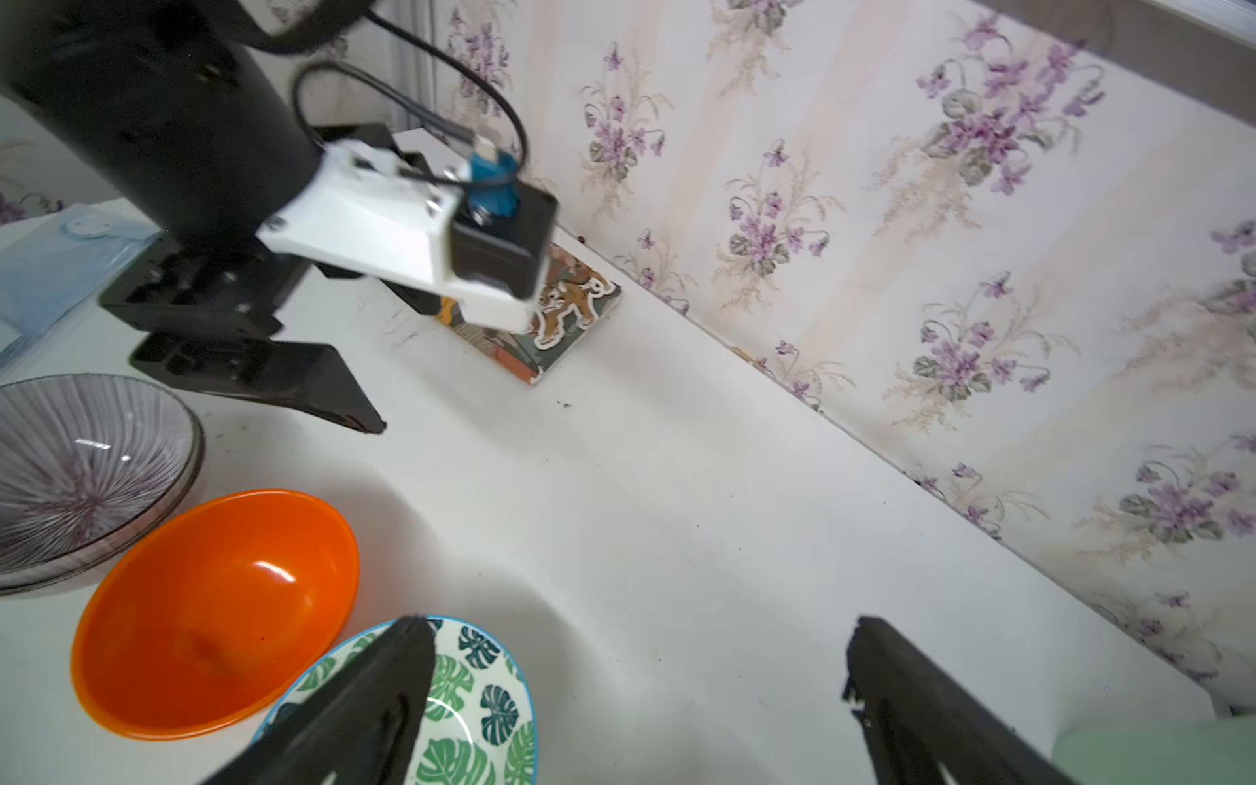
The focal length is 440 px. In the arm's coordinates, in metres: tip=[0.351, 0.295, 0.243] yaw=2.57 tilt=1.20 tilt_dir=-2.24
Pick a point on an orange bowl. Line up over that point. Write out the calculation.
Orange bowl: pixel (220, 609)
Spot straight below the gripper: (534, 747)
Offset right in the image ≈ -0.187 m
Offset up in the image ≈ 0.051 m
Image right, in the arm's axes = (cos(yaw), sin(yaw)) = (cos(2.57), sin(2.57)) = (-0.841, 0.541)
Image up, in the arm's axes = (-sin(yaw), cos(yaw)) = (-0.541, -0.841)
Move = offset right × image right + offset up × image up = -0.187 × (-0.841, 0.541) + 0.051 × (-0.541, -0.841) = (0.130, -0.144) m
New position = tip + move = (0.351, 0.295) + (0.130, -0.144) = (0.481, 0.151) m
Distance to move = √(0.130² + (-0.144)²) = 0.194 m
Already lined up (within 0.02 m)? 0.194 ≥ 0.02, so no
